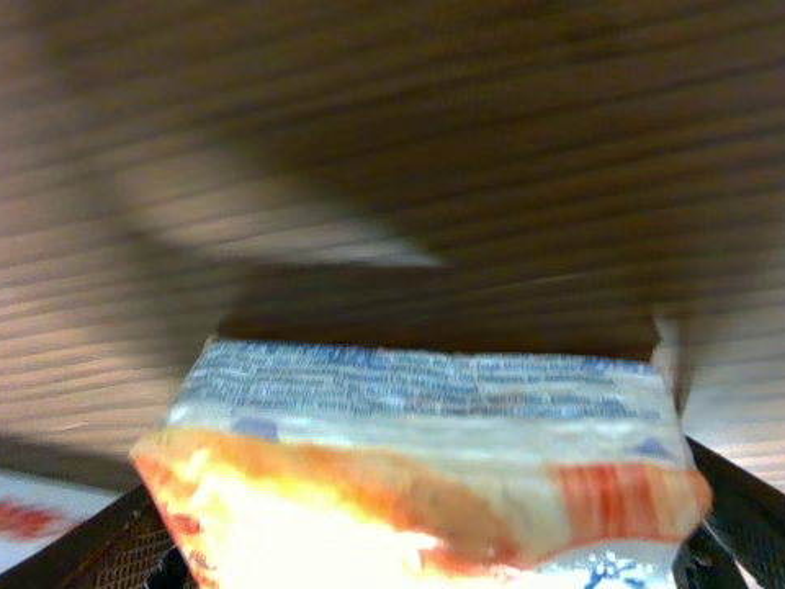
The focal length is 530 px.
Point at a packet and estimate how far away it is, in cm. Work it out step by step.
Pixel: (350, 465)
Edge pixels: (136, 464), (692, 464)
Apparent size = 692 - 136 = 556 px
True size ≈ 7.4 cm
Distance from the camera = focal length · true size / apparent size = 530 · 7.4 / 556 = 7.1 cm
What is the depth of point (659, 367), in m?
0.084
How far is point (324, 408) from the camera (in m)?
0.075
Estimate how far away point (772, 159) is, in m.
0.065
